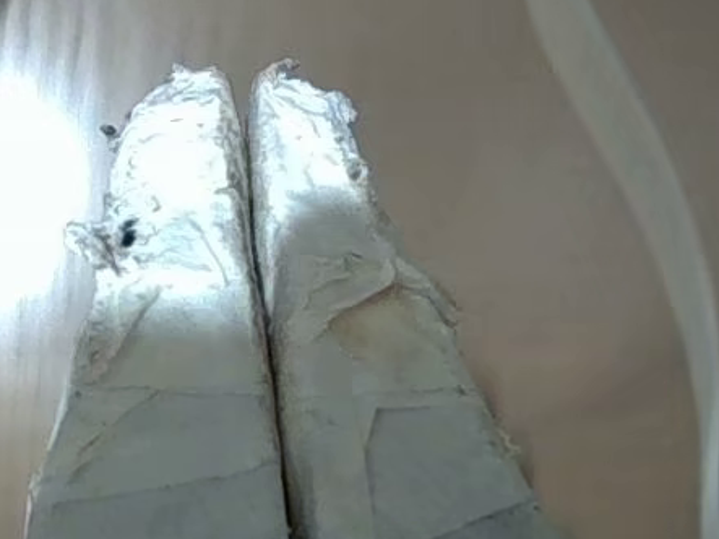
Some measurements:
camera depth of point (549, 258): 0.652 metres
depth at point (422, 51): 0.650 metres
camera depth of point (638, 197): 0.661 metres
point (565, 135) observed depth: 0.659 metres
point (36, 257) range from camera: 0.606 metres
